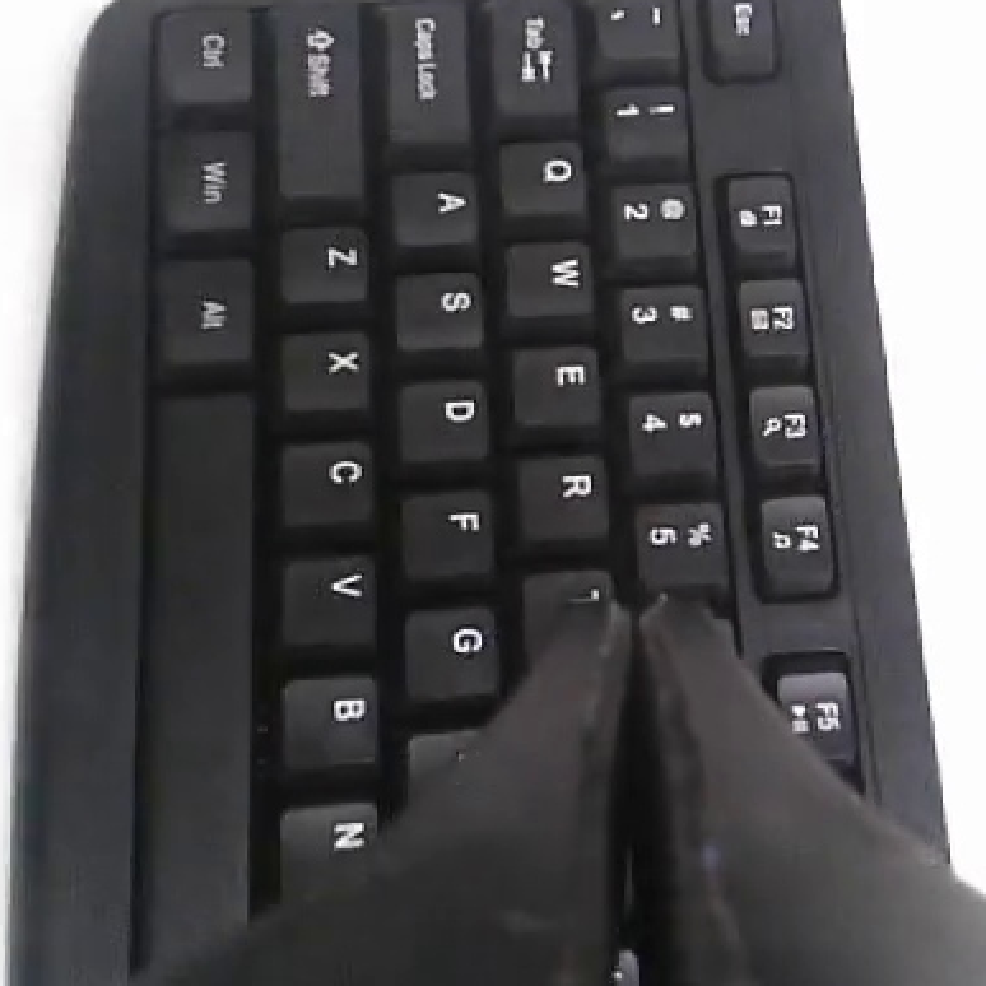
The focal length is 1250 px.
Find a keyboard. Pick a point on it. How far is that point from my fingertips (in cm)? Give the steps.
Where the fingertips would meet: at (633, 759), depth ≈ 12.0 cm
Keyboard: at (462, 322), depth ≈ 21.0 cm
Forward = object depth − fingertip depth = 21.0 − 12.0 = 9.0 cm
Right of the fingertips ≈ -2.8 cm
Down from the fingertips ≈ -4.8 cm
Total distance = √(forward² + right² + down²) = √(9.0² + (-2.8)² + (-4.8)²) = 10.6 cm
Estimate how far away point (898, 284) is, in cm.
23.5
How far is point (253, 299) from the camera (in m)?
0.210
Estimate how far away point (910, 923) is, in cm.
6.3
